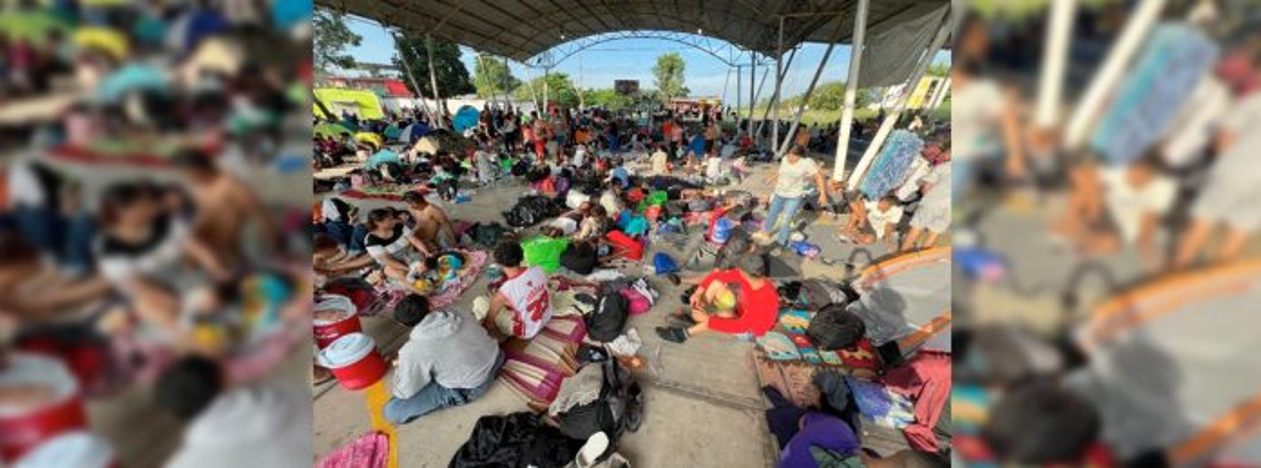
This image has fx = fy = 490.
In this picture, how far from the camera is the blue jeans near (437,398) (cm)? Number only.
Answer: 294.1
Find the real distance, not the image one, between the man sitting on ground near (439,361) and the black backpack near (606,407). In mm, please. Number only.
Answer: 1025
